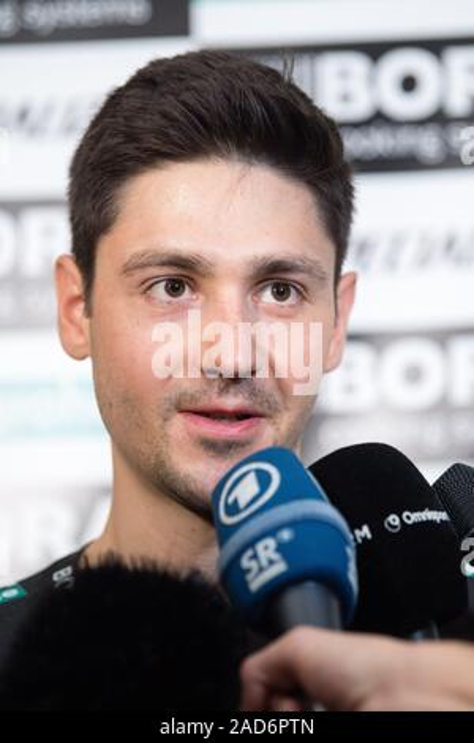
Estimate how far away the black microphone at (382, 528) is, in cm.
109.7
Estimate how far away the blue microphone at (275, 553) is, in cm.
98.3
